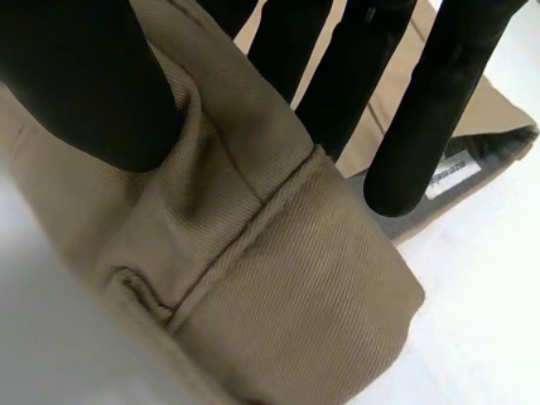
Prompt: is point (4,308) closer than 4 inches to the camera
True or false?
Response: false

Prompt: What depth does the camera see point (519,41) at?
Response: Point (519,41) appears at a camera distance of 20.3 inches.

Prompt: What's the range from the camera to point (19,386)?
Response: The camera is separated from point (19,386) by 5.7 inches.

Prompt: For my depth test, please say which of point (472,308) and point (136,369) is the farther object.
Response: In this photo, of point (472,308) and point (136,369), the more distant one is point (472,308).

Prompt: Point (472,308) is how far from point (437,376)?
Response: Measured in 3D, the distance from point (437,376) to point (472,308) is 2.0 inches.

Prompt: Compute the depth of point (437,376) in camera coordinates.
Response: Along the camera's viewing axis, point (437,376) is 9.0 inches out.

